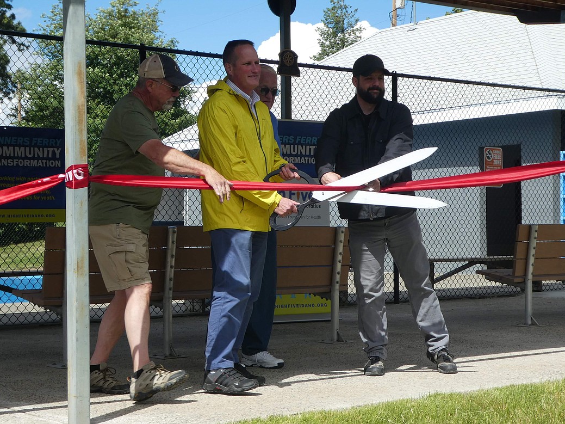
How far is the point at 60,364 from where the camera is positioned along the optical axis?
545 centimetres

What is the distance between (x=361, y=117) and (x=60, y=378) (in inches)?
106

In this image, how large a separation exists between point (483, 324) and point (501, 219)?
9.18m

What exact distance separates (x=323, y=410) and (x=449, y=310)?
5456 mm

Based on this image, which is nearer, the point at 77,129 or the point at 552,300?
the point at 77,129

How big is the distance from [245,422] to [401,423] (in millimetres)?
744

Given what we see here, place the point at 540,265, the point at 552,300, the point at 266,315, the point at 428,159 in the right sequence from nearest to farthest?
the point at 266,315, the point at 540,265, the point at 552,300, the point at 428,159

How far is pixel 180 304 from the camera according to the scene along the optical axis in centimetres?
904

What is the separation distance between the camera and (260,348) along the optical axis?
5406mm

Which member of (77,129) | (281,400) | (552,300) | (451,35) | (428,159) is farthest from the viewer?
(451,35)

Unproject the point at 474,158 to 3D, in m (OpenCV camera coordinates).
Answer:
(3.90, -1.09, 15.46)

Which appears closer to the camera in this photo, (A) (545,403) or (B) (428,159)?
(A) (545,403)

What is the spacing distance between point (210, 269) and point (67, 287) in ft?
7.43

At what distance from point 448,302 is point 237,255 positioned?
6186mm

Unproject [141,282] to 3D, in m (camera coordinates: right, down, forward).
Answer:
(-0.80, 0.40, 4.30)

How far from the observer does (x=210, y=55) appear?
789 centimetres

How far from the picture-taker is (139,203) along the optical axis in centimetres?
442

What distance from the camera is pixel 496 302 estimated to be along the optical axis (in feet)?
32.9

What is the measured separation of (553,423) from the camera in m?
3.64

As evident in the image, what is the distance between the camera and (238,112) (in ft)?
15.0

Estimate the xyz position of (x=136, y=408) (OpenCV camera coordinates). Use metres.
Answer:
(-0.79, 1.07, 4.14)

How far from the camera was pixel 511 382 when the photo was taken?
4745 mm

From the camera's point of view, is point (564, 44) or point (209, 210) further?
point (564, 44)
